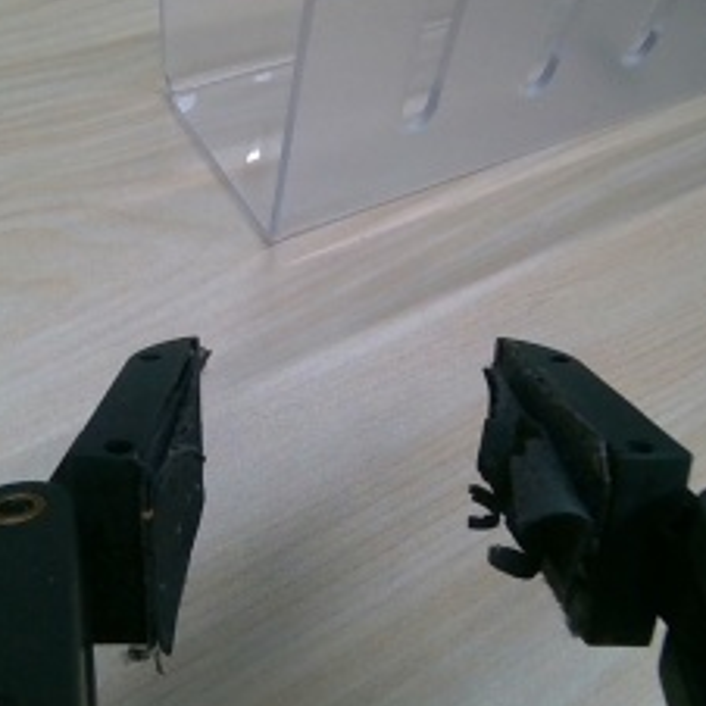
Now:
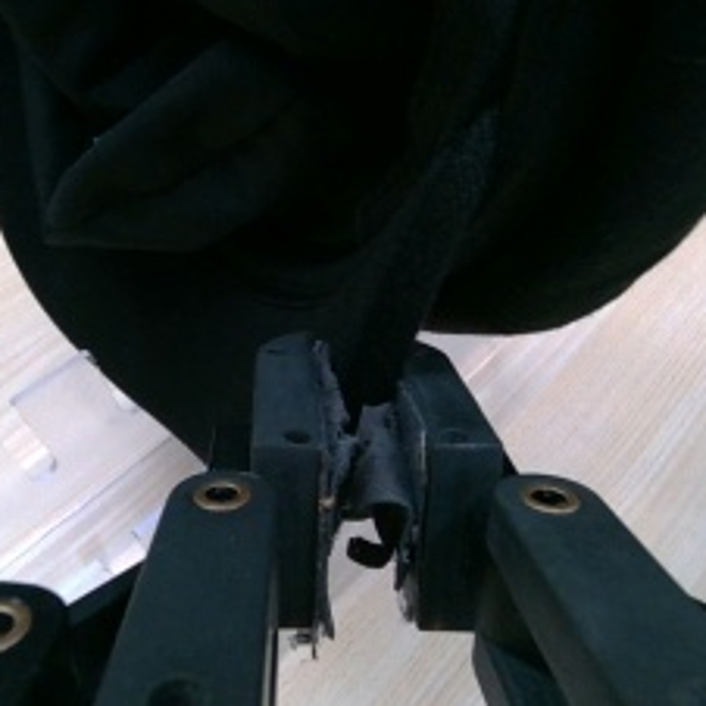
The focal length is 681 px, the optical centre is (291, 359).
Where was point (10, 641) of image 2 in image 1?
on the gripper
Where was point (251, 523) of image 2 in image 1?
on the gripper
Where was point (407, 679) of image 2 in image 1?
out of view
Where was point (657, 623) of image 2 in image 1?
on the gripper
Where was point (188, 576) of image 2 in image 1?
on the gripper
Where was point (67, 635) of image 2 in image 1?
on the gripper
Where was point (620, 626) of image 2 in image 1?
on the gripper
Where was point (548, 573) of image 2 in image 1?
on the gripper
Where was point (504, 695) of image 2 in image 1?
on the gripper
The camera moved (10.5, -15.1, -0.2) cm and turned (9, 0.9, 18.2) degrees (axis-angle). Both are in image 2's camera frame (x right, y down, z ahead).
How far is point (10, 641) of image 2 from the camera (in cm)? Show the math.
Same point in image 1: it moves with the camera, so can't triangulate
Depth: about 5.6 cm
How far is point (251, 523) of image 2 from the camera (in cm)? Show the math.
Same point in image 1: it moves with the camera, so can't triangulate
Depth: about 6.8 cm
